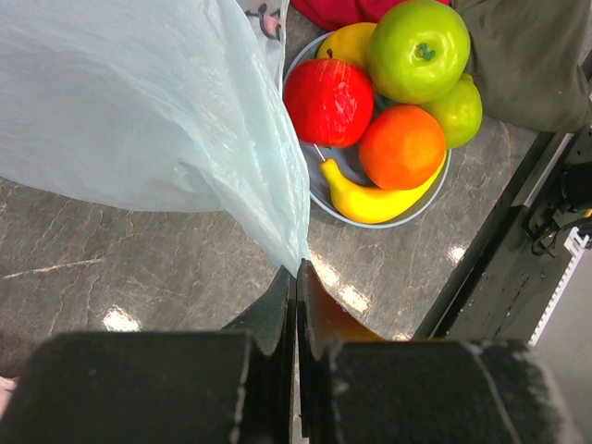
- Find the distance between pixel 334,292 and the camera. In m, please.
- 0.367 meters
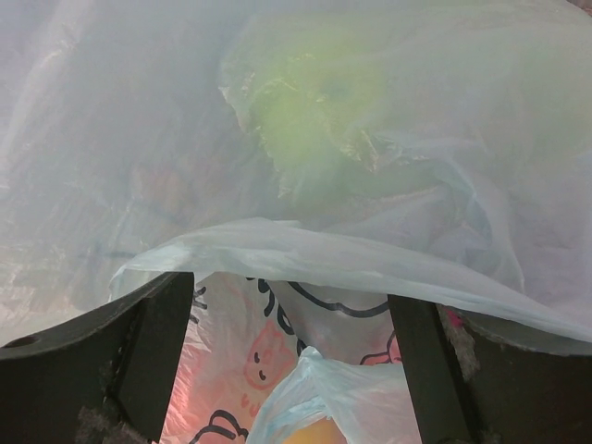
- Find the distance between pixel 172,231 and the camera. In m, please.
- 0.239 meters
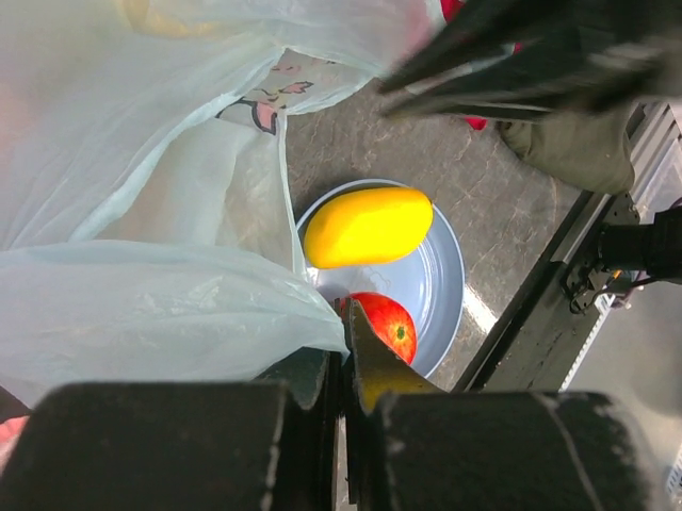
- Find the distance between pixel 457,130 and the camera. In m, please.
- 0.453 meters
